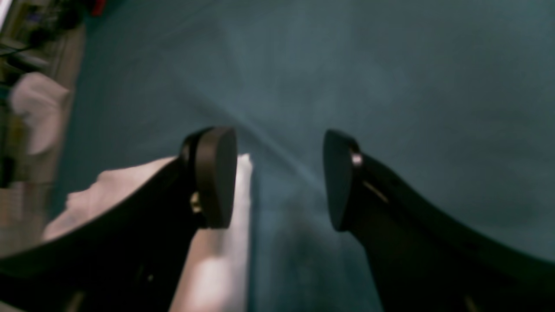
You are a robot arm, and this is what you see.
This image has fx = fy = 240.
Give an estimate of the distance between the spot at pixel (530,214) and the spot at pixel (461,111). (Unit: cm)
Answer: About 5.8 cm
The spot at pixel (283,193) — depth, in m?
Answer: About 0.179 m
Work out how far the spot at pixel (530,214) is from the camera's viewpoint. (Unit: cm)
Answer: About 10.4 cm
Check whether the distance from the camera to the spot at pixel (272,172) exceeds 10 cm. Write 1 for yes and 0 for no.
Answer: 1
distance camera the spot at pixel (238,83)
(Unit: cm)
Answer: About 23.8 cm
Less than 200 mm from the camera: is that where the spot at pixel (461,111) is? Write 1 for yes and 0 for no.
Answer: 1
